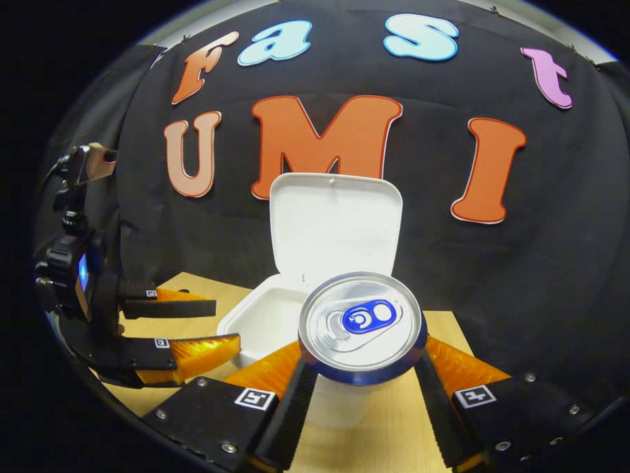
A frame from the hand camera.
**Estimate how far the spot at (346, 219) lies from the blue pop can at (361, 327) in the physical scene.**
Around 8.6 inches.

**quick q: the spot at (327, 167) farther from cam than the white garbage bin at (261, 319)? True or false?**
True.

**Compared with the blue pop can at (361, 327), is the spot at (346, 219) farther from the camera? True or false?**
True.

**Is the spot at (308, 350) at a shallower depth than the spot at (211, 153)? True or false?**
True.

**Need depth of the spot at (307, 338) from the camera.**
Around 4.1 inches.

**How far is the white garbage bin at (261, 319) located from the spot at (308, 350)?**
Around 9.5 inches.

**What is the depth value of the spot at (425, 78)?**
Around 13.2 inches.

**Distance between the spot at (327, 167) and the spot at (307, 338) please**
Around 17.5 inches.

